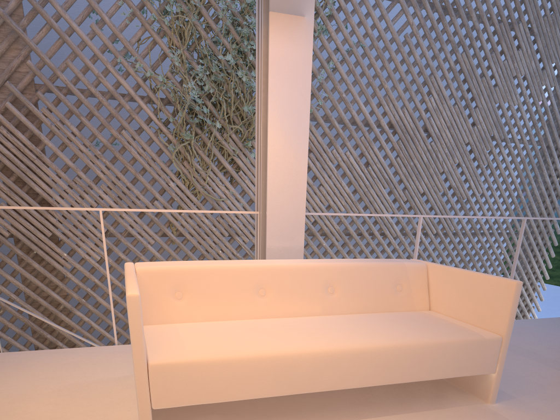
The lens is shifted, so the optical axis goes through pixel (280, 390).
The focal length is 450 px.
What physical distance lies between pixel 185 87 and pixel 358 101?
48.6 inches

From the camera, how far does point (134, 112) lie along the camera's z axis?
2665 mm

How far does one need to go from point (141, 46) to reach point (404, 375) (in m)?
4.07

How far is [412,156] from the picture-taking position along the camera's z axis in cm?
352

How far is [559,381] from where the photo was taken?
1484 millimetres

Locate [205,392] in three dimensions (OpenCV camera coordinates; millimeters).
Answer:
(-166, 3, 1005)

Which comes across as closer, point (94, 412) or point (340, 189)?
point (94, 412)

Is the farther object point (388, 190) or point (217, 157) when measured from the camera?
point (388, 190)

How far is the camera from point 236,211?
168 cm

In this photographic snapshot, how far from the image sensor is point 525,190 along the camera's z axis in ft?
13.5

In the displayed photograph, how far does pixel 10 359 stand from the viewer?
1543 millimetres

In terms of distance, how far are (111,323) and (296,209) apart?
185cm

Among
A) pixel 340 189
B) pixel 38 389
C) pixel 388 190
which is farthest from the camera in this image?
pixel 388 190

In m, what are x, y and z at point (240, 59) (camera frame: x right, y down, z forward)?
(-0.24, -2.04, 2.77)

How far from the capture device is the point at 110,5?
356 centimetres

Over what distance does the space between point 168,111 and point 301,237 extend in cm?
170

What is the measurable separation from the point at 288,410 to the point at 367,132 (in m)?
2.91

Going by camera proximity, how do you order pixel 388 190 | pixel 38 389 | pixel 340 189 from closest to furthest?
pixel 38 389 → pixel 340 189 → pixel 388 190

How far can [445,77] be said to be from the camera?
134 inches

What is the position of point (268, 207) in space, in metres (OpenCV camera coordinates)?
(-0.04, -0.66, 1.62)

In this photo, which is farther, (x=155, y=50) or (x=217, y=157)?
(x=155, y=50)

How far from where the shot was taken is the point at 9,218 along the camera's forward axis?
2597 millimetres

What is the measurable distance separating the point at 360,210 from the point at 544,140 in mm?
2231
